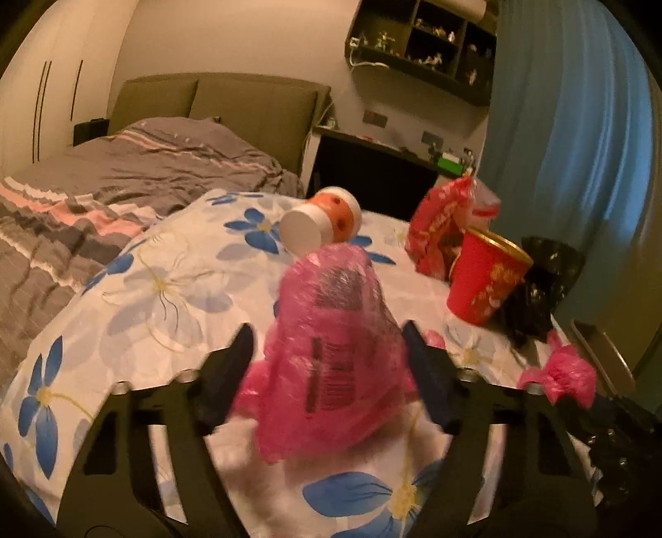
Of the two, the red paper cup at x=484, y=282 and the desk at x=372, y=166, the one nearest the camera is the red paper cup.
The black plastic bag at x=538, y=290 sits 21.5 centimeters from the camera.
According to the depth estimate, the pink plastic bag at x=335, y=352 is 8.3 centimeters from the camera.
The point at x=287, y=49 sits 127.6 centimeters from the camera.
